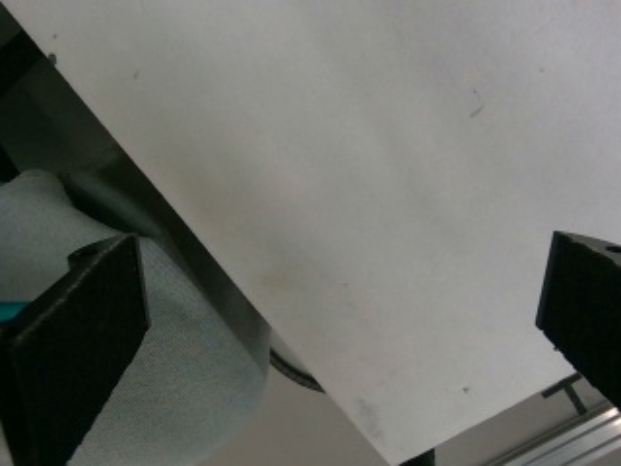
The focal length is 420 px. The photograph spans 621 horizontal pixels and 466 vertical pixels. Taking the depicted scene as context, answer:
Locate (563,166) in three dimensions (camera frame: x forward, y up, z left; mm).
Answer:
(139, 22, -82)

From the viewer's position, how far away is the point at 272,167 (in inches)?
5.42

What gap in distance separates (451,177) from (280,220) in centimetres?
5.8

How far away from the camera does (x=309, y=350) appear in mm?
154

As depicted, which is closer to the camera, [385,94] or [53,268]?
[385,94]

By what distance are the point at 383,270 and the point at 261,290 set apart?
1.69 inches

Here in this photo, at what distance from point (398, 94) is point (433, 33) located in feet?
0.066

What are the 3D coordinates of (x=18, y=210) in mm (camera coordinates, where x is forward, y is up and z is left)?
(170, 9, 122)

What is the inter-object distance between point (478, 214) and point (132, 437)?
0.158 metres

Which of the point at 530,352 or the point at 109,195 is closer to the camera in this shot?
the point at 530,352

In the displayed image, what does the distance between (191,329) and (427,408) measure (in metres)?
0.095

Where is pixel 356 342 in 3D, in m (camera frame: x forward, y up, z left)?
(0.153, -0.040, -0.016)

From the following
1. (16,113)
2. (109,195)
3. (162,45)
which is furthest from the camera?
(16,113)

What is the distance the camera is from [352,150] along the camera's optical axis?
0.137 metres

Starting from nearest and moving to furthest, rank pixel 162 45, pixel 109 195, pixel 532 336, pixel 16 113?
pixel 162 45 < pixel 532 336 < pixel 109 195 < pixel 16 113

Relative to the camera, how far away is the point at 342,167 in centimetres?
13.8

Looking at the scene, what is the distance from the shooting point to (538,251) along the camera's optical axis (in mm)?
146

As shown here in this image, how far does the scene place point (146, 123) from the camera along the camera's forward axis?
0.133 m

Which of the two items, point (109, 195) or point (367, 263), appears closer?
point (367, 263)

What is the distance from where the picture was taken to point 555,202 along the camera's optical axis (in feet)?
0.466

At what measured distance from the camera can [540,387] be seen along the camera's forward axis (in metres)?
0.158

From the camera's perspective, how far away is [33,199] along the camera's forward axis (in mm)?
171
